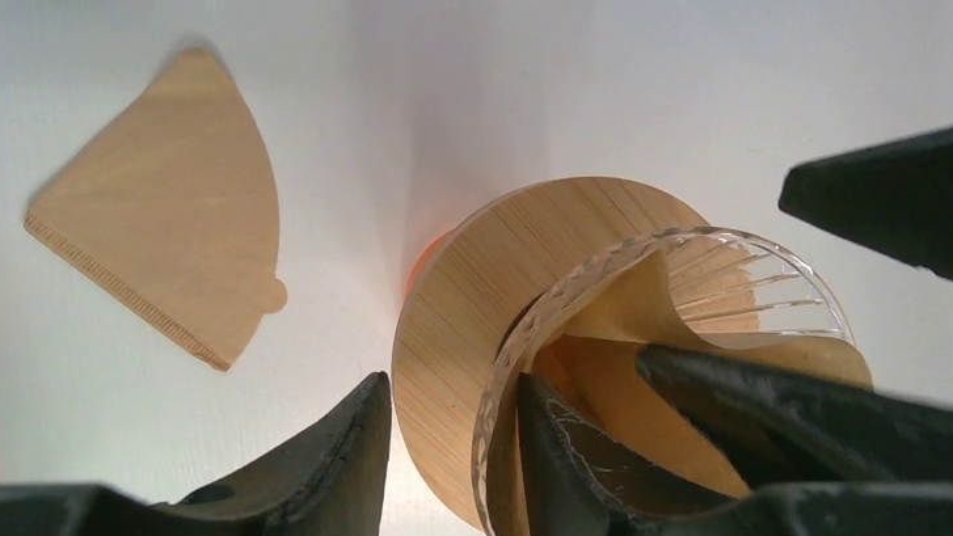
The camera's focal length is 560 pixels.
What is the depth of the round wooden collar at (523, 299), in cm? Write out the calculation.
True size ≈ 10.2 cm
Edge pixels: (410, 454), (614, 178)
Size in the image = √((614 - 410)² + (454 - 178)²) = 343 px
Depth = focal length · true size / size in the image = 560 · 10.2 / 343 = 16.7 cm
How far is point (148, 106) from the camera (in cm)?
26.2
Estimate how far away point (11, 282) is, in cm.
26.4
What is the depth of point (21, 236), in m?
0.26
